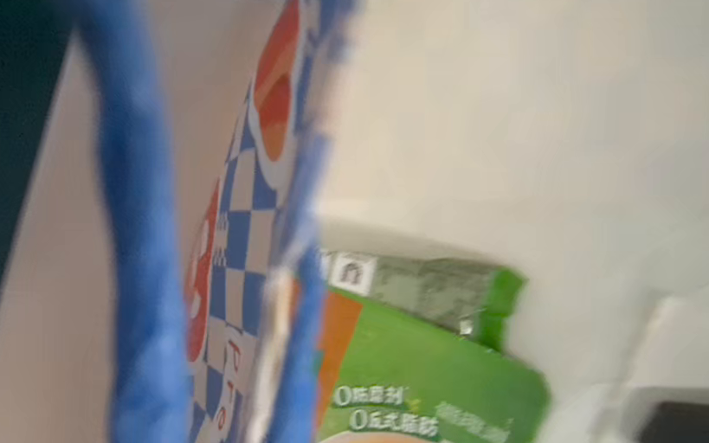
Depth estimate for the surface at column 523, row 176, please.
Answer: Around 17.5 cm.
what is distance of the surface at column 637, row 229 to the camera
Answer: 17.6 cm or so.
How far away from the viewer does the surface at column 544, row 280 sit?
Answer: Maybe 18.8 cm.
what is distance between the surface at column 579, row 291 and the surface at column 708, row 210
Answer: approx 3.8 cm
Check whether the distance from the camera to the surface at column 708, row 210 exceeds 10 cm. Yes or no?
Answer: yes
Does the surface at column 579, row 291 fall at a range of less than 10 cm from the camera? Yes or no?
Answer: no
